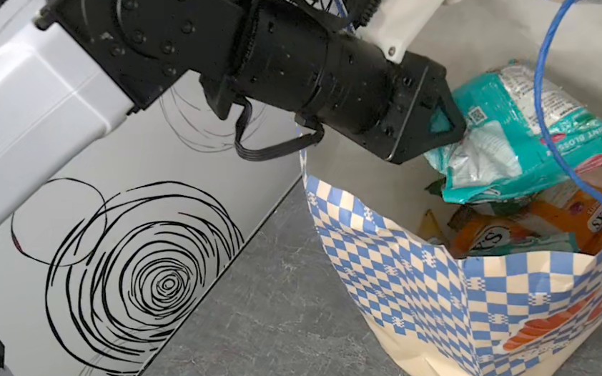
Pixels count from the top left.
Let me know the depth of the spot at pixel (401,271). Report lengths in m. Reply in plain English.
The z-distance from the camera to the spot at pixel (401,271) is 0.360 metres.
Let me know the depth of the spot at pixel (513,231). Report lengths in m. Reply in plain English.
The z-distance from the camera to the spot at pixel (513,231) is 0.516 metres.
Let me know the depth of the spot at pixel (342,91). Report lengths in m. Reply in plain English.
The z-distance from the camera to the spot at pixel (342,91) is 0.311 metres.
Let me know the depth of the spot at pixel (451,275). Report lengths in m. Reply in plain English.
The z-distance from the camera to the spot at pixel (451,275) is 0.294 metres.
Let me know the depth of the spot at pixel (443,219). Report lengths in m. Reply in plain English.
The z-distance from the camera to the spot at pixel (443,219) is 0.576 metres.
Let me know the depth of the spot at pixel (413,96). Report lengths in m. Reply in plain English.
The z-distance from the camera to the spot at pixel (413,96) is 0.315 metres.
